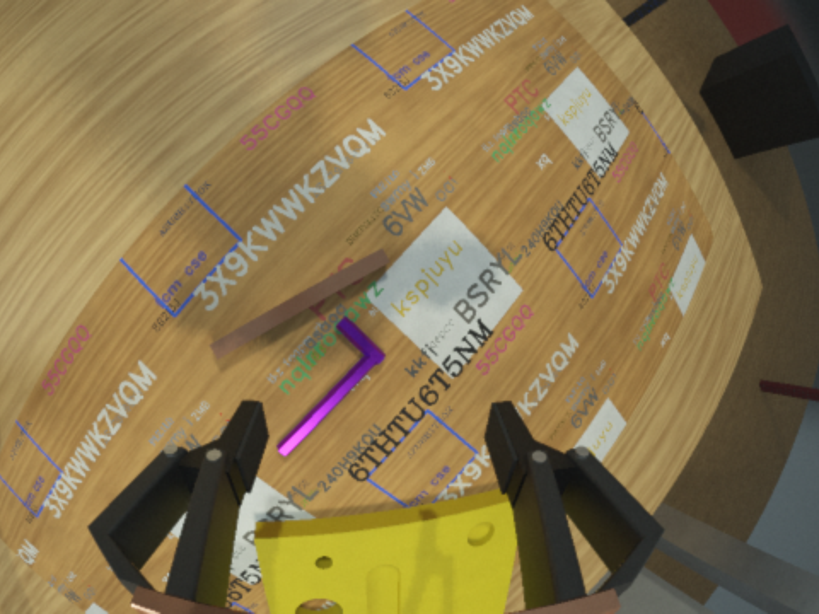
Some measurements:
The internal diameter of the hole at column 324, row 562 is 1.1 cm.
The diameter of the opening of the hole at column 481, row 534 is 2.0 cm.
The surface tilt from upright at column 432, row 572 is 90 deg.
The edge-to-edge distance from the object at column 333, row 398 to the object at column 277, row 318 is 1.4 cm.
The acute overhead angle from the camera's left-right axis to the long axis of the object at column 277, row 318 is 29 deg.
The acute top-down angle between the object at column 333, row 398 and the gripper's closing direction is 46 deg.
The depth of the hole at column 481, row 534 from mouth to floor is 0.6 cm.
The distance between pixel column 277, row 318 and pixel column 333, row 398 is 5.3 cm.
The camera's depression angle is 72 deg.
